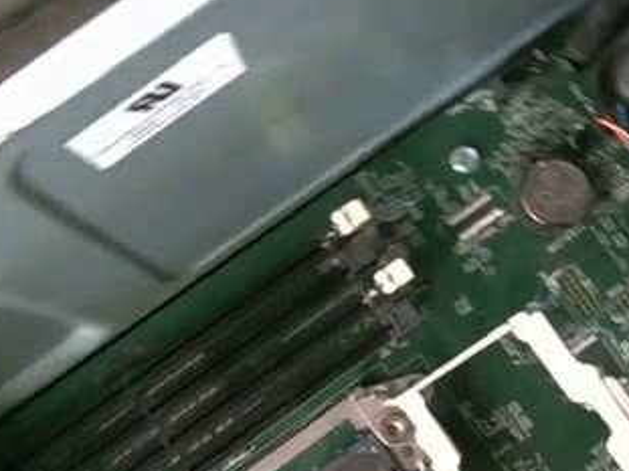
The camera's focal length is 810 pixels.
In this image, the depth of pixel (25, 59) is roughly 9.2 cm.
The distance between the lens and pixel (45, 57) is 9.2 cm.
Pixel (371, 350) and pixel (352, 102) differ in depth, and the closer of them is pixel (352, 102).
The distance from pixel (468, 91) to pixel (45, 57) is 17.4 cm.
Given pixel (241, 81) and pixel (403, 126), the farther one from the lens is pixel (403, 126).
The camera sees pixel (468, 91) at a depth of 24.6 cm.
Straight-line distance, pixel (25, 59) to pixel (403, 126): 15.9 cm.
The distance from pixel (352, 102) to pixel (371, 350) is 7.2 cm.
